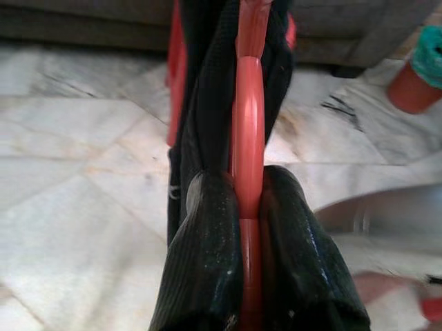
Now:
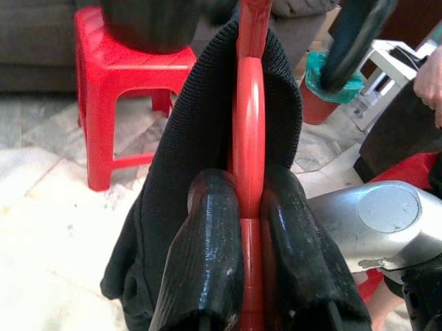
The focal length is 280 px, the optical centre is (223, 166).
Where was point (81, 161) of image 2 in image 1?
[164, 118]
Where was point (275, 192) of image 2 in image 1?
on the gripper
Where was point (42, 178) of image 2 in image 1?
[130, 129]
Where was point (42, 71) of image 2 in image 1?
[141, 29]
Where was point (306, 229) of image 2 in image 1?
on the gripper
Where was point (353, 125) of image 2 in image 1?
out of view
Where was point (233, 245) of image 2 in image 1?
on the gripper
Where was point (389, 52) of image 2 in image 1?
out of view
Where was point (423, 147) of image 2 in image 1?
out of view
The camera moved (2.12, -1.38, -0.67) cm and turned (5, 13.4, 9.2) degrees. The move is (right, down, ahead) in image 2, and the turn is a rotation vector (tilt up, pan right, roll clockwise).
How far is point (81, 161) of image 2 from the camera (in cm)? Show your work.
In image 1: (164, 118)
Lens distortion: small
Without the rotation = (164, 118) rotated by (-5, -13.4, -9.2) degrees = (86, 156)
Disparity in x = 86 - 81 = 5 px, too small to triangulate
Depth by eye ≈ 89.4 cm
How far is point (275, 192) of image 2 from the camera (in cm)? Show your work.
In image 1: it moves with the camera, so can't triangulate
Depth by eye ≈ 7.4 cm
